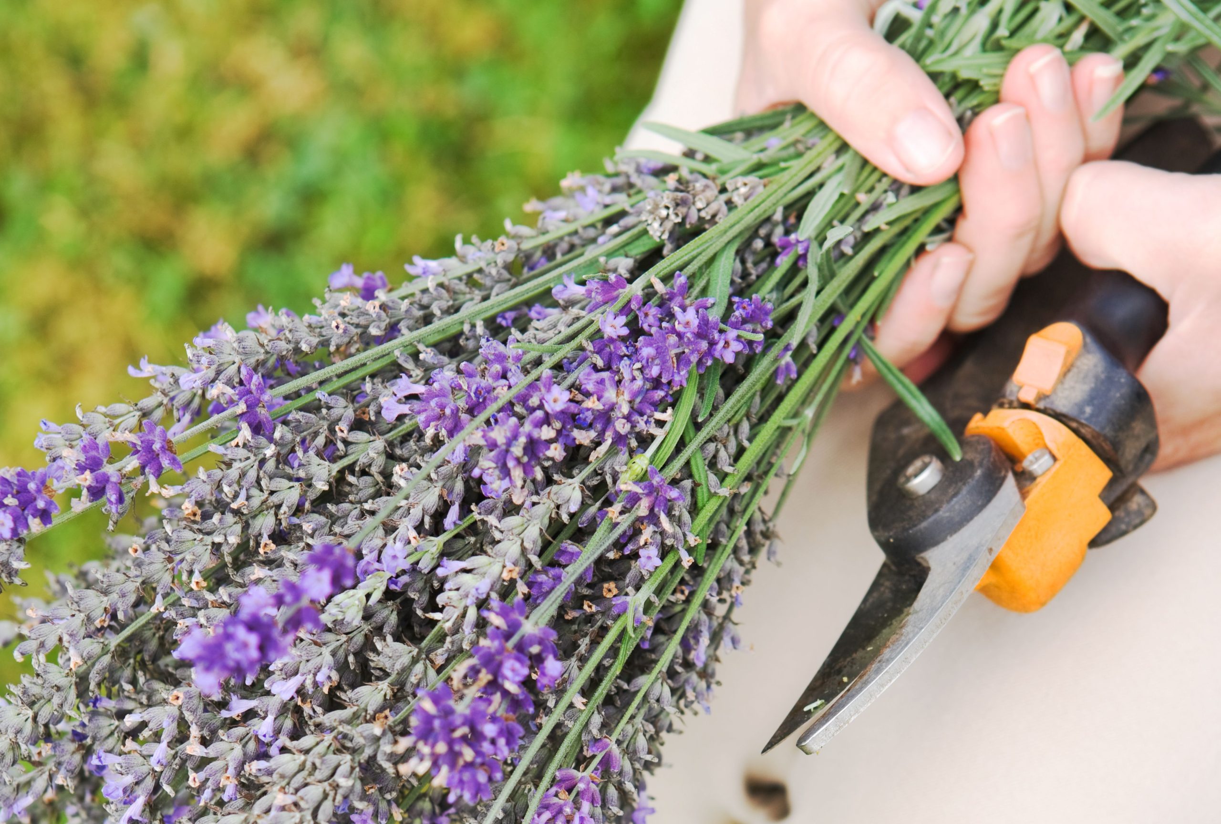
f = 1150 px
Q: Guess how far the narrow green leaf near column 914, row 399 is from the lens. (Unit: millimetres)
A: Roughly 227 mm
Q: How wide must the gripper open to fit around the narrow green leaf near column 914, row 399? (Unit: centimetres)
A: Roughly 0.4 cm
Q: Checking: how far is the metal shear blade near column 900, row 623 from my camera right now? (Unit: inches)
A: Roughly 8.3 in
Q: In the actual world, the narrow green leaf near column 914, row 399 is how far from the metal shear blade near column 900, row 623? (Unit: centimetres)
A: Roughly 4.5 cm
